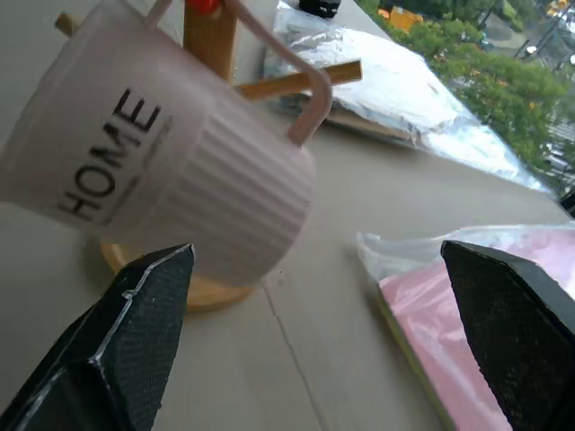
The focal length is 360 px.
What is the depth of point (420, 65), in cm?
47.9
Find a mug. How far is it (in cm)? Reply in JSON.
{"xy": [144, 171], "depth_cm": 12.0}
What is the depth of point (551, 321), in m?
0.061
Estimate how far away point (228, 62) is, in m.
0.146
